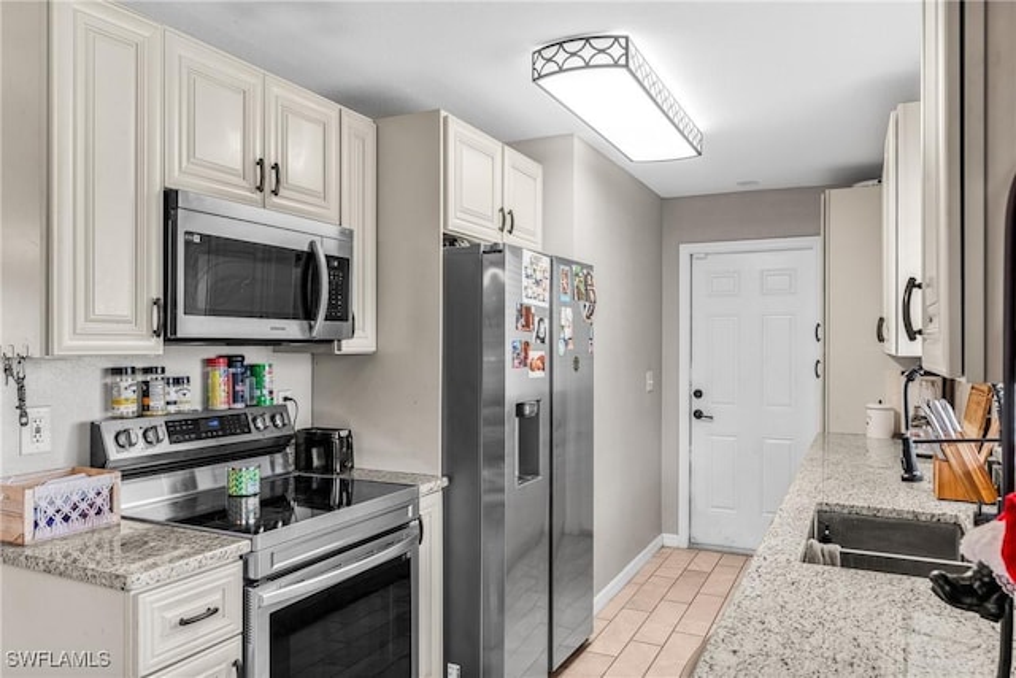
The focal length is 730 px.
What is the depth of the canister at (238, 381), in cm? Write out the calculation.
Endpoints: (236, 355), (239, 408)
Actual size ≈ 18.9 cm
Size in pixels = sqrt((239 - 236)^2 + (408 - 355)^2) = 53 px
Distance from the camera = focal length * actual size / size in pixels = 730 * 18.9 / 53 = 260.3 cm
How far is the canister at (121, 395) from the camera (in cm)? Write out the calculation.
Endpoints: (122, 366), (123, 417)
Actual size ≈ 15.2 cm
Size in pixels = sqrt((123 - 122)^2 + (417 - 366)^2) = 51 px
Distance from the camera = focal length * actual size / size in pixels = 730 * 15.2 / 51 = 217.6 cm
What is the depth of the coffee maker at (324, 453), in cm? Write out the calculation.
Endpoints: (295, 450), (354, 450)
Actual size ≈ 21.9 cm
Size in pixels = 354 - 295 = 59 px
Distance from the camera = focal length * actual size / size in pixels = 730 * 21.9 / 59 = 271.0 cm
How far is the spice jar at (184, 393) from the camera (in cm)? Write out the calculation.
Endpoints: (184, 375), (186, 411)
Actual size ≈ 11.8 cm
Size in pixels = sqrt((186 - 184)^2 + (411 - 375)^2) = 36 px
Distance from the camera = focal length * actual size / size in pixels = 730 * 11.8 / 36 = 239.3 cm
